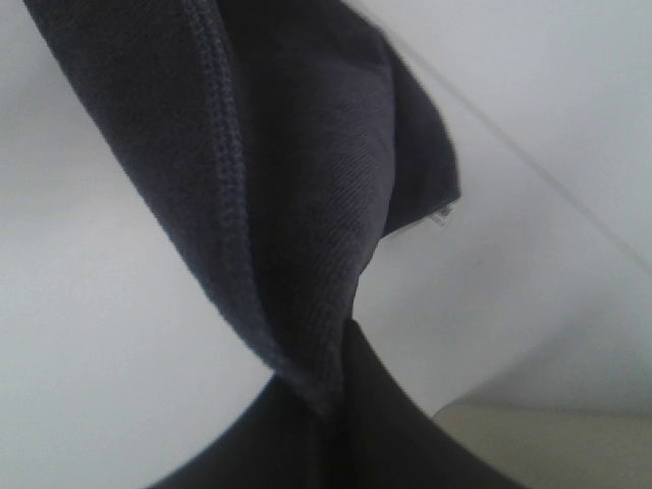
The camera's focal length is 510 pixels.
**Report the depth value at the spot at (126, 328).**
Close to 34.0 centimeters.

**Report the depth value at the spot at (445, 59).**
Close to 40.3 centimeters.

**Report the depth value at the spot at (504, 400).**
Close to 37.2 centimeters.

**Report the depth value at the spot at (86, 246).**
Close to 34.2 centimeters.

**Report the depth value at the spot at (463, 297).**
Close to 37.8 centimeters.

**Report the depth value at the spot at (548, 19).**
Close to 42.3 centimeters.

